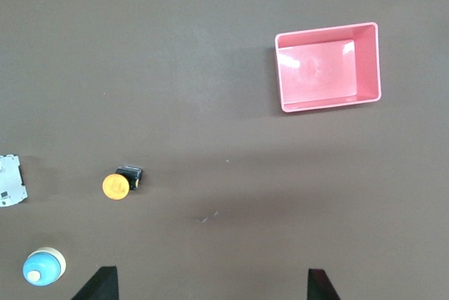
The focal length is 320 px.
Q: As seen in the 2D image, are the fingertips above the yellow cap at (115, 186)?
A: No.
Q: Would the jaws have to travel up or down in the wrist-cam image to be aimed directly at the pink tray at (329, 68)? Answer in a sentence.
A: The gripper should go up.
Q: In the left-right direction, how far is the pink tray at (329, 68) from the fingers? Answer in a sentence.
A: I'd say 16.3 centimeters right.
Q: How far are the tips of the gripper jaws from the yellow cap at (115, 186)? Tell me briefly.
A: 37.0 centimeters from the fingertips.
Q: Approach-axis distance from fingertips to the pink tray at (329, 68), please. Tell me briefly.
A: About 37.8 centimeters along the axis.
